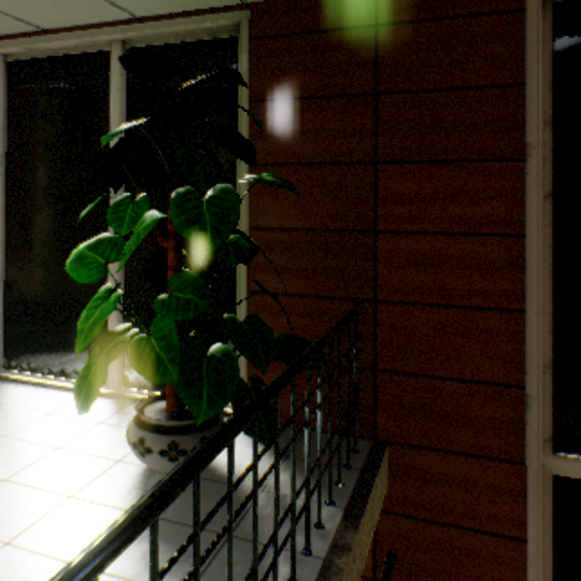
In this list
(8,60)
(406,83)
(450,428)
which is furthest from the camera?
(8,60)

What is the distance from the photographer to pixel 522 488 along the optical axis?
14.0 feet

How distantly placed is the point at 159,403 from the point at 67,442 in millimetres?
789

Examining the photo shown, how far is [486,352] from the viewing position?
13.7 ft

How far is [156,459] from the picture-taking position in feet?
12.0

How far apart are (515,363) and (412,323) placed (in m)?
0.69

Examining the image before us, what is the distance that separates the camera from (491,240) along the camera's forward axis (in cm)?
405

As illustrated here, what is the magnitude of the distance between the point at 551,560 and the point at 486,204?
2425 mm

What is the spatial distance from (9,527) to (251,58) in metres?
3.48

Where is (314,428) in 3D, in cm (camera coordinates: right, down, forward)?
(16, 98, 462)

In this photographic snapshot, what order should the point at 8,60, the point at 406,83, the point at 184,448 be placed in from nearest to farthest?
the point at 184,448 → the point at 406,83 → the point at 8,60

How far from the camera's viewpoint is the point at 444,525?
14.6 ft

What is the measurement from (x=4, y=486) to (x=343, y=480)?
206 centimetres

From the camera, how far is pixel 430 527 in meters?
4.48

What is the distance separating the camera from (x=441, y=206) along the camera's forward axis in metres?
4.11

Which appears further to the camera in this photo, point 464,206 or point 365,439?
point 365,439

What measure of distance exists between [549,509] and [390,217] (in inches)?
87.0

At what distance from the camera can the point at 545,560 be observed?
4.45 meters

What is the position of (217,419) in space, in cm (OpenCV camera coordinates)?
(-49, 79, 391)

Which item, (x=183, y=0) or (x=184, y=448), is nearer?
(x=184, y=448)

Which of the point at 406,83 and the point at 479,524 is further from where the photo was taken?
the point at 479,524

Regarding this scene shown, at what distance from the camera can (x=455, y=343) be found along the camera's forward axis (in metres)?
4.23

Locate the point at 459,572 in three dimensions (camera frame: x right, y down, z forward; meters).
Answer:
(1.11, 1.85, 4.47)
